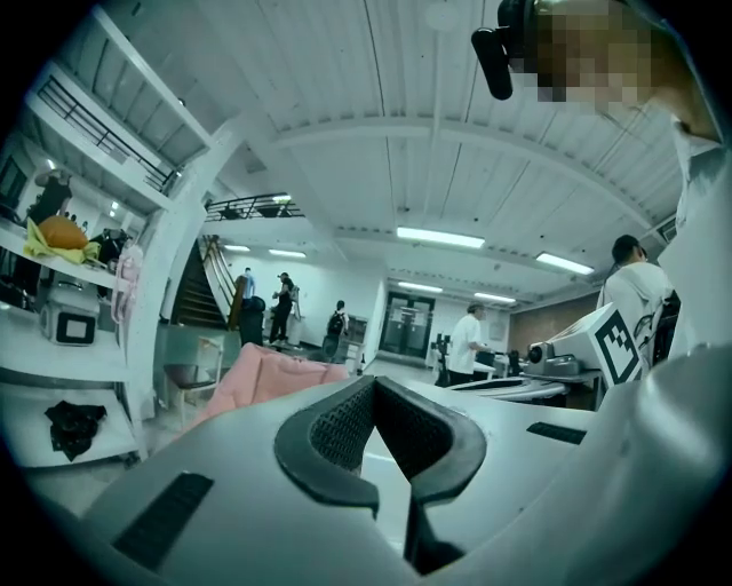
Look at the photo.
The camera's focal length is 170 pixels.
Operator: the depth at the point at <332, 142> in cm? A rough figure will do.
Robot: The camera is 147 cm from the point at <332, 142>.
Operator: Does the camera see the point at <436, 228> at a greater distance than the point at <260, 327>? (Y/N)
Robot: Y
Operator: I need to know which of the point at <400, 308> and the point at <299, 313> is farther from the camera.
Robot: The point at <400, 308>.
